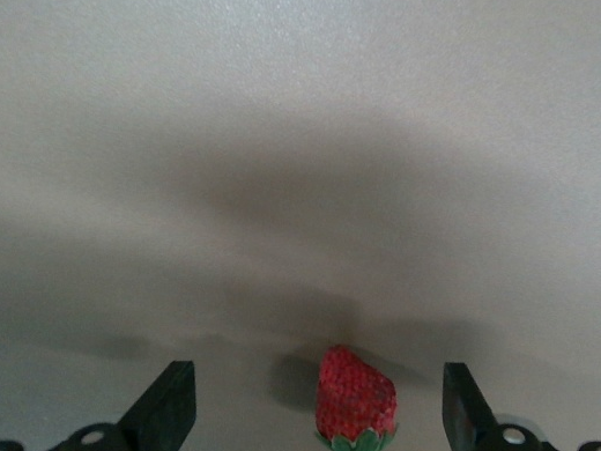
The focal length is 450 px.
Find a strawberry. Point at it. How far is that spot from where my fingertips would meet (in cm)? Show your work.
Where the fingertips would meet: pixel (319, 374), depth ≈ 16.4 cm
Strawberry: pixel (356, 397), depth ≈ 14.4 cm
Forward = object depth - fingertip depth = 14.4 - 16.4 = -2.0 cm
Right of the fingertips ≈ 1.3 cm
Down from the fingertips ≈ 0.0 cm
Total distance = √(forward² + right² + down²) = √((-2.0)² + 1.3² + 0.0²) = 2.4 cm
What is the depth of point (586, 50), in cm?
15.4
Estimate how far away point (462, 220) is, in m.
0.166
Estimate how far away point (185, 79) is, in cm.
14.2
